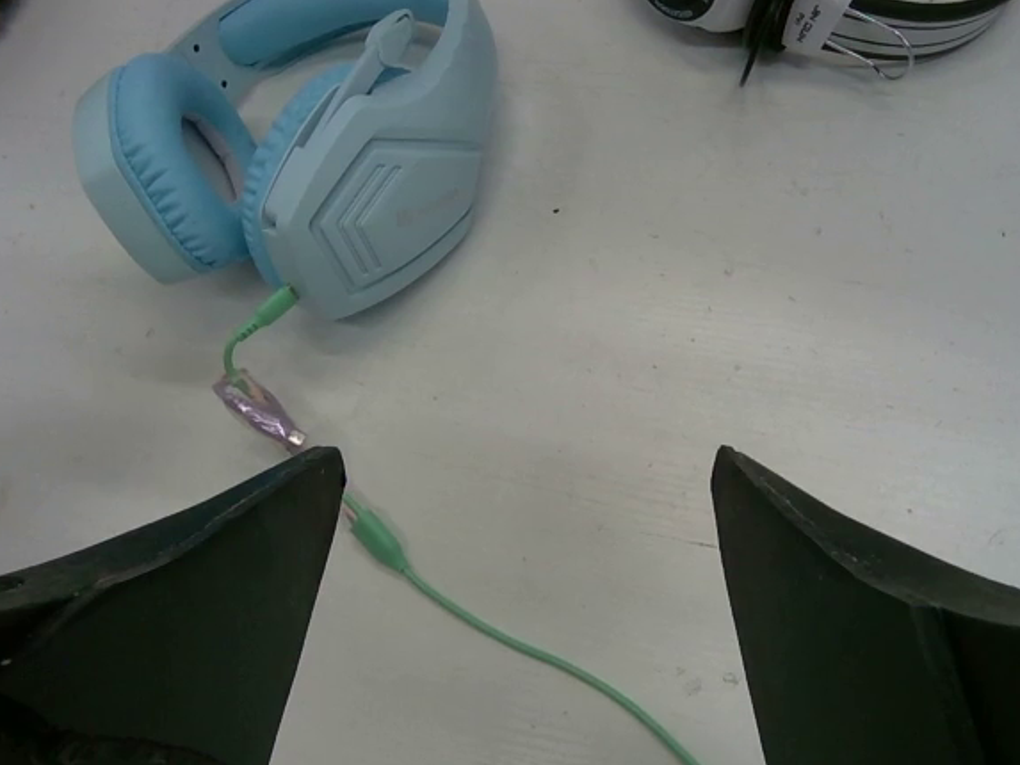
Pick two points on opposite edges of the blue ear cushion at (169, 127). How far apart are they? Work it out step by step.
Real span ≈ 9.1 cm
Opposite edges: (128, 62), (244, 243)
Span in the image = √((244 − 128)² + (243 − 62)²) = 215 px
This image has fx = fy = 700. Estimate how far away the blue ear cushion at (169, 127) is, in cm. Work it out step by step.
Distance from the camera = focal length × real span / span in the image = 700 × 9.1 / 215 = 29.6 cm
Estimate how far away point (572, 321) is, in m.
0.336
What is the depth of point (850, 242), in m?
0.329
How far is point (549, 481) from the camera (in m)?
0.312
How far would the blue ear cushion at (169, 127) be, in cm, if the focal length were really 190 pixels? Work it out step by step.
Distance from the camera = focal length × real span / span in the image = 190 × 9.1 / 215 = 8.0 cm
